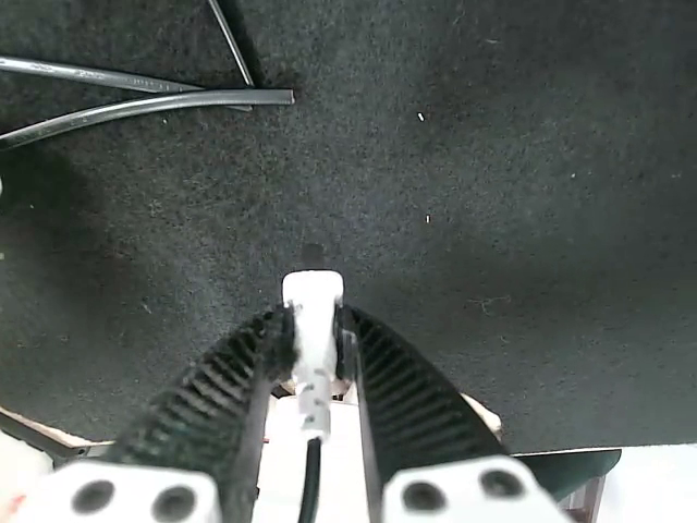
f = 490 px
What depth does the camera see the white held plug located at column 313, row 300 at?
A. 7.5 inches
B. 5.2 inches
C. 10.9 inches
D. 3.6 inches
B. 5.2 inches
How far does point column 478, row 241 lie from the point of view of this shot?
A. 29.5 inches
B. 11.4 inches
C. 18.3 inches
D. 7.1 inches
D. 7.1 inches
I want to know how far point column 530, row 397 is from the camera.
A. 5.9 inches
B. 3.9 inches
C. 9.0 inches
C. 9.0 inches
